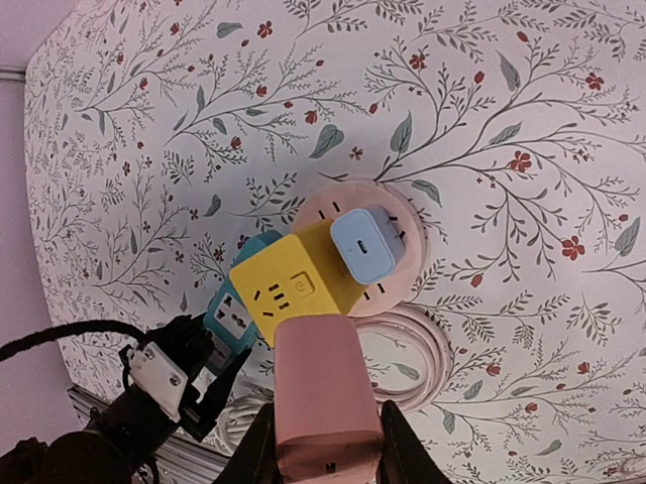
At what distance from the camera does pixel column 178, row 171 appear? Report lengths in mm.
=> It's about 334 millimetres away.
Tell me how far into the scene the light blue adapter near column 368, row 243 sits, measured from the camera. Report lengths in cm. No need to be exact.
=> Looks like 20 centimetres.
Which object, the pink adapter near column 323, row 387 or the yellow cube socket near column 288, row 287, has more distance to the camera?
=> Probably the yellow cube socket.
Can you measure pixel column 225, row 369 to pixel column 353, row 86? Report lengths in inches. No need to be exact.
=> Around 10 inches.
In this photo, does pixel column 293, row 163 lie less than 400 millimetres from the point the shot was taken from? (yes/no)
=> Yes.
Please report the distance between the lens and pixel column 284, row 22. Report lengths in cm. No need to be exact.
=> Roughly 26 centimetres from the viewpoint.
